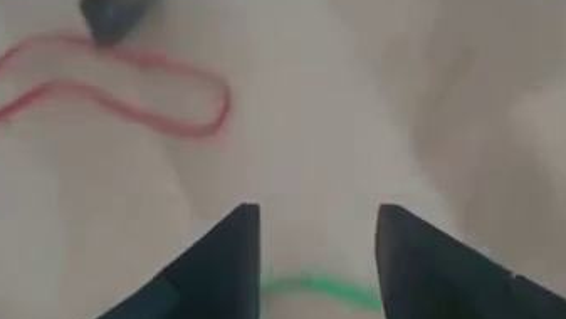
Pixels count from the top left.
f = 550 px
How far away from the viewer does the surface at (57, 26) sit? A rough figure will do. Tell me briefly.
About 242 mm.
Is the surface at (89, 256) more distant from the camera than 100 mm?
yes
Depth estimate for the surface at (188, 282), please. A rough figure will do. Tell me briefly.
Maybe 71 mm.
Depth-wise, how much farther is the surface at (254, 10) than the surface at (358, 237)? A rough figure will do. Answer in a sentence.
I'd say 34 mm.
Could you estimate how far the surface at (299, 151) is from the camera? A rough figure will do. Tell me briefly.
Approximately 223 mm.
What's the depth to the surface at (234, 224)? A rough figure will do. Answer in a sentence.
That's 94 mm.
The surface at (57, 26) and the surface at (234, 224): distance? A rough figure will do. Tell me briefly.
Around 189 mm.
